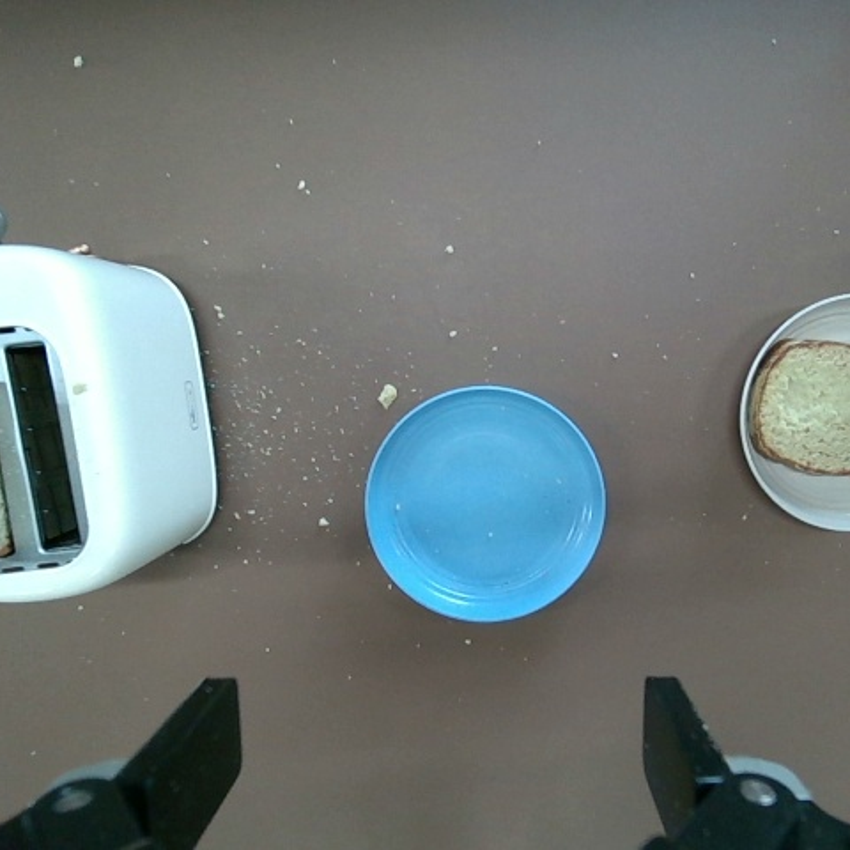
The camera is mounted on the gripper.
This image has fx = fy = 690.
The blue plate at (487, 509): still ahead of the fingertips after they advance 300 mm in the direction they face? Return a boolean.

True

Determine whether the gripper is lined up with the blue plate to a tolerance of 20 mm. Return a boolean.

False

Work out whether, in its camera frame, the gripper shifts up or down to point straight at the white toaster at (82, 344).

Up

Going 100 mm along the direction the fingers point: short of the white toaster still? Return a boolean.

True

sideways offset the white toaster vs gripper

235 mm left

